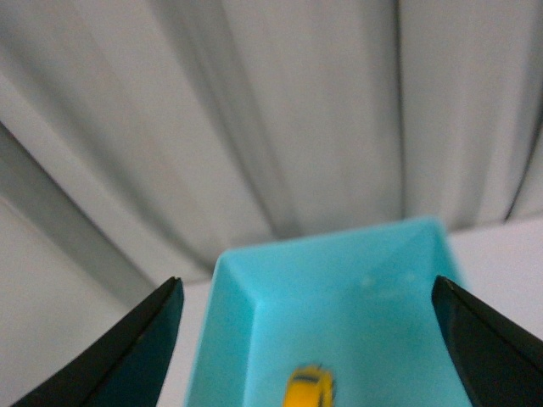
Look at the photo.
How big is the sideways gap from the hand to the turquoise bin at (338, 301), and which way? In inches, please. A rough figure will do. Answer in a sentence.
The lateral offset of the turquoise bin at (338, 301) from the gripper fingertips is 3 in right.

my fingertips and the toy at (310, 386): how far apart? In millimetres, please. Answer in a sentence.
The gap between the jaw tips and the toy at (310, 386) is about 245 mm.

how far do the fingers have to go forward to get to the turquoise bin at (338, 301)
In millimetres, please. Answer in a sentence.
Projected onto the approach axis, the distance from the fingertips to the turquoise bin at (338, 301) comes to 213 mm.

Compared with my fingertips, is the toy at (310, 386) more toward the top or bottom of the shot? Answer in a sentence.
The toy at (310, 386) is nearer the bottom of the shot than the fingertips.

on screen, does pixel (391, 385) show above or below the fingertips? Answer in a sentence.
In the frame, pixel (391, 385) is below the fingertips.

